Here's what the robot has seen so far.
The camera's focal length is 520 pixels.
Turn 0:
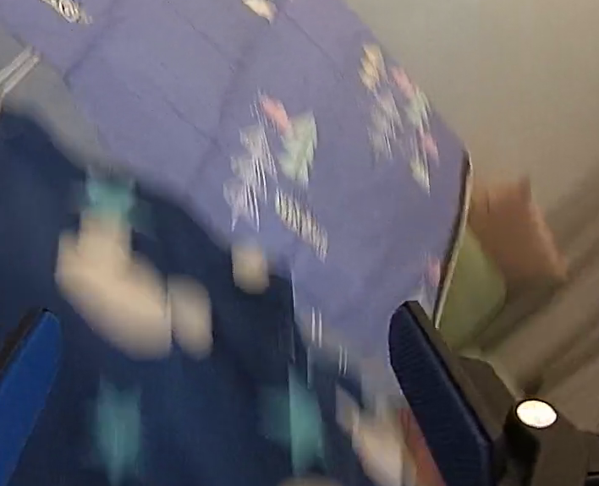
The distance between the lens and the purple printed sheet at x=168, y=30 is 83 cm.
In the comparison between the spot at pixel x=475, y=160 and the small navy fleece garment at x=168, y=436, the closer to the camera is the small navy fleece garment at x=168, y=436.
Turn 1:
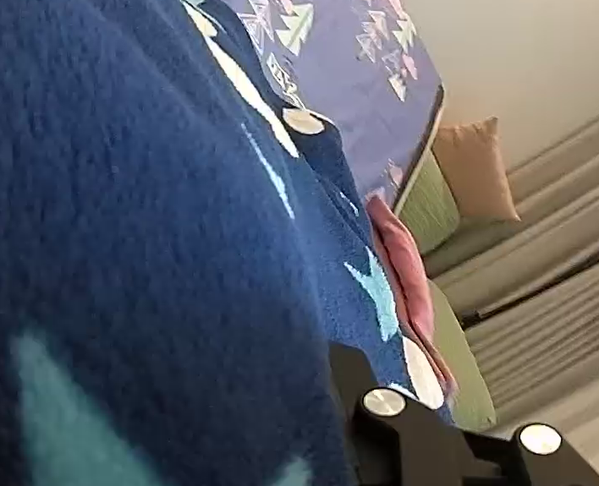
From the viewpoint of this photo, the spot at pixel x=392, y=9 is 139 cm away.
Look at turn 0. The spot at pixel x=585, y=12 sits 139 cm from the camera.
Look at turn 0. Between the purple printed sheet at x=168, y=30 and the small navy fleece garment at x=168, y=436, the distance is 78 cm.
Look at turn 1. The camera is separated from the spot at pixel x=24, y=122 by 5 cm.
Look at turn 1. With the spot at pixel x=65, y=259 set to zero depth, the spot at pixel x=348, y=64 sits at 118 cm.
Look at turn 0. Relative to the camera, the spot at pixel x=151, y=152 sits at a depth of 71 cm.
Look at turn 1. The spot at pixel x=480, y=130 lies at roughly 156 cm from the camera.
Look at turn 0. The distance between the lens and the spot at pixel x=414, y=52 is 137 cm.
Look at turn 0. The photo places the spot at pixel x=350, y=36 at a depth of 122 cm.
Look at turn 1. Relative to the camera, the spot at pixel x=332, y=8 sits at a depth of 118 cm.
